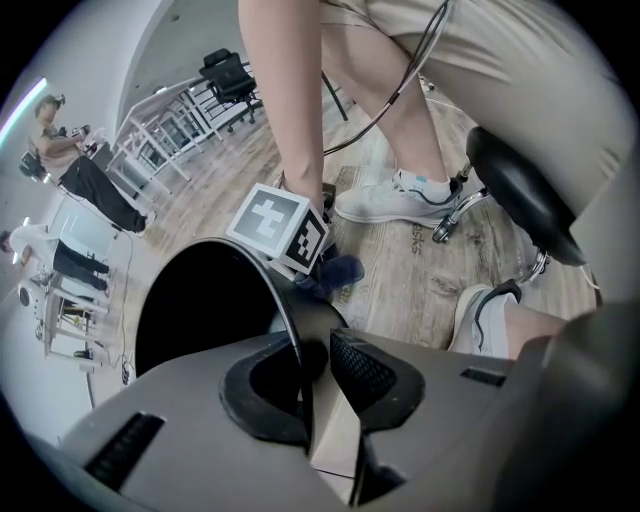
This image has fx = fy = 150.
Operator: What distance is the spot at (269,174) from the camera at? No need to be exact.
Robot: roughly 61 centimetres
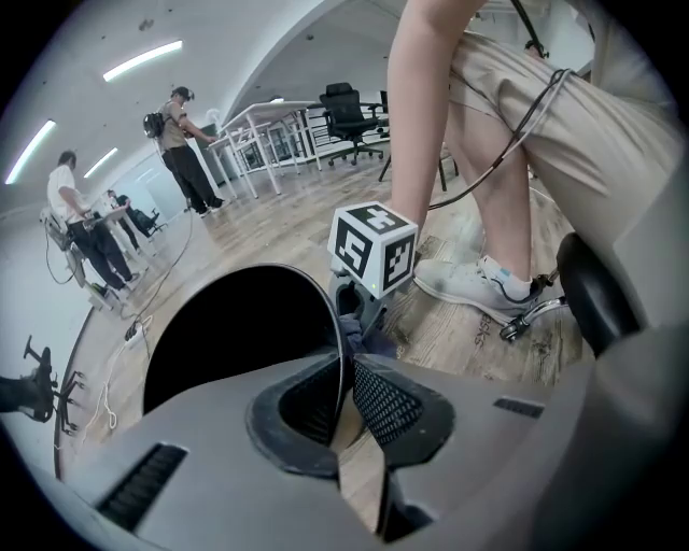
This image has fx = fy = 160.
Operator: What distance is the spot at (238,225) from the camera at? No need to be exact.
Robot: roughly 103 centimetres
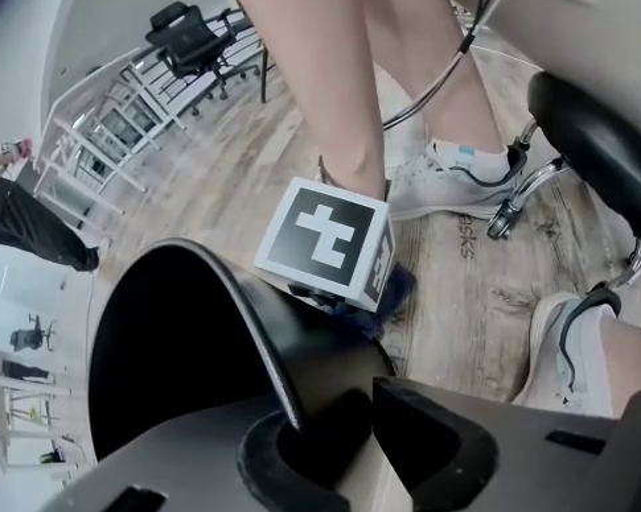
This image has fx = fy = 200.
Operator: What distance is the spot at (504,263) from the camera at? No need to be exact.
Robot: roughly 23 centimetres
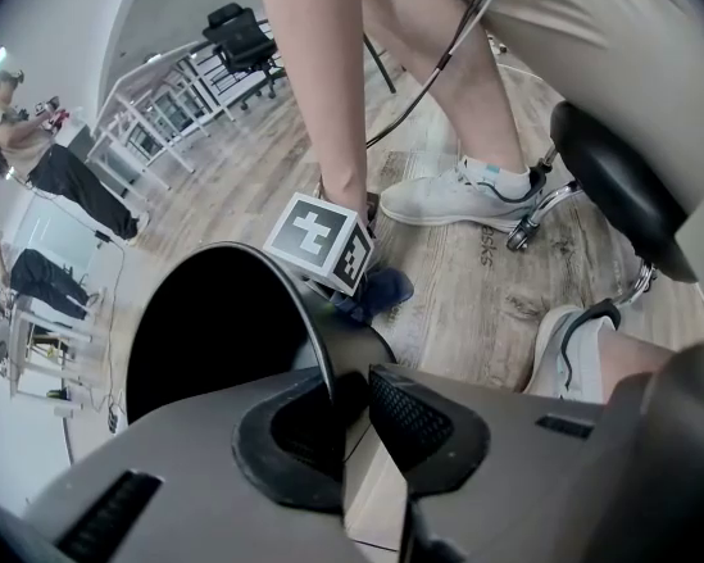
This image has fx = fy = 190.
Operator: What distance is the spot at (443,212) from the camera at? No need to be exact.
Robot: roughly 32 centimetres
